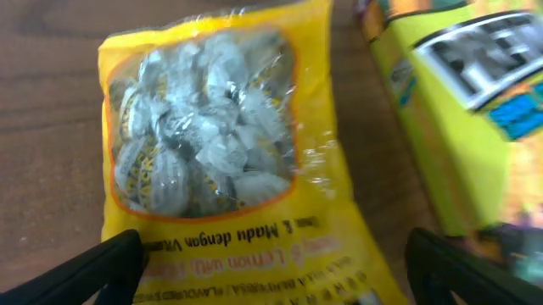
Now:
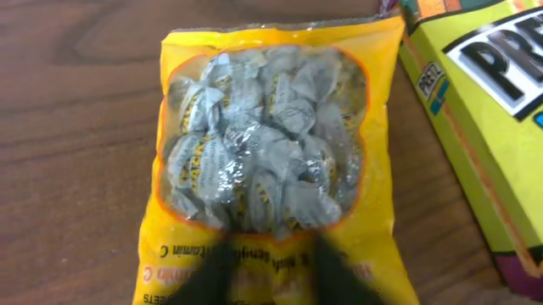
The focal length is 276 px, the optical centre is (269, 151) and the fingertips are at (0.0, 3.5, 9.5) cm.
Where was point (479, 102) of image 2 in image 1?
[440, 97]
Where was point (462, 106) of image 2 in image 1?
[426, 100]
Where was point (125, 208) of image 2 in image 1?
[92, 187]
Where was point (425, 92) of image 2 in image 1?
[393, 87]
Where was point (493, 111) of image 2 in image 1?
[451, 105]
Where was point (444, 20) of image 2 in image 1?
[413, 19]
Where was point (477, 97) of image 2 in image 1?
[439, 92]
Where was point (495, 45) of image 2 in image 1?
[460, 44]
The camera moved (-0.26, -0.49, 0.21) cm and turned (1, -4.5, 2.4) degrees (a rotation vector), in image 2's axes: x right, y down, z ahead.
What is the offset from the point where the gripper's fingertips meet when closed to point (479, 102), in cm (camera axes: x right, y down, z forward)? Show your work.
Same point in image 1: (440, 97)
Lens distortion: small
With the camera's turn undone = (440, 97) rotated by (-1, 4.5, -2.4) degrees = (468, 91)
Parallax in x = 468 - 479 = -11 px
Pixels from centre = 468 - 269 = 199 px
Depth = (focal length * move right - pixels from centre * move ahead) / parallax = (276 * (-0.26) - 199 * 0.21) / (-11) = (-71.76 - 41.79) / (-11) = -113.55 / (-11) = 10.3 cm
Right of the camera = (x - centre x) * depth / focal length = (479 - 269) * 10.3 / 276 = 7.8 cm
Down from the camera = (y - centre y) * depth / focal length = (102 - 151) * 10.3 / 276 = -1.8 cm
Offset = (right, down, depth) - fingertips = (7.8, -1.8, 10.3) - (0.0, 3.5, 9.5) = (7.8, -5.3, 0.8) cm
Between the fingers? no
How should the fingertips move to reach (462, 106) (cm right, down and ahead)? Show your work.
Same point in image 1: (426, 100)
Lens distortion: small
With the camera's turn undone = (426, 100) rotated by (-1, 4.5, -2.4) degrees = (453, 95)
Parallax in y = 95 - 106 = -11 px
Pixels from centre = 95 - 151 = -56 px
Depth = (focal length * move down - pixels from centre * move ahead) / parallax = (276 * (-0.49) - (-56) * 0.21) / (-11) = (-135.24 - (-11.76)) / (-11) = -123.48 / (-11) = 11.2 cm
Right of the camera: about 8.0 cm
Down from the camera: about -1.9 cm
Offset = (right, down, depth) - fingertips = (8.0, -1.9, 11.2) - (0.0, 3.5, 9.5) = (8.0, -5.4, 1.7) cm
Between the fingers? no
